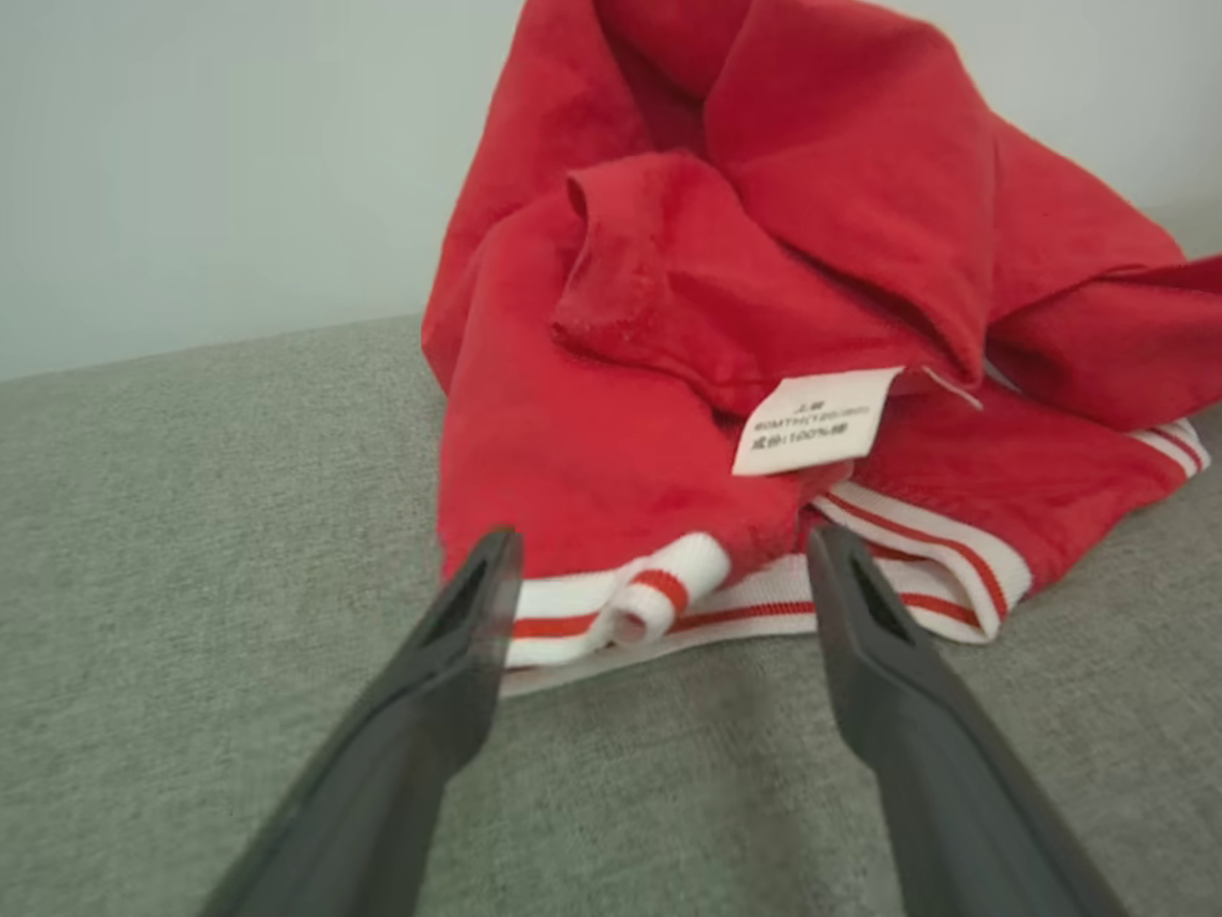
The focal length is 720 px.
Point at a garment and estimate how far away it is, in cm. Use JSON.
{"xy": [745, 292], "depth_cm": 12.5}
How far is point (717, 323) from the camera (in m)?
0.13
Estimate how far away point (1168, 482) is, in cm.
15.5
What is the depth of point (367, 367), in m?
0.22
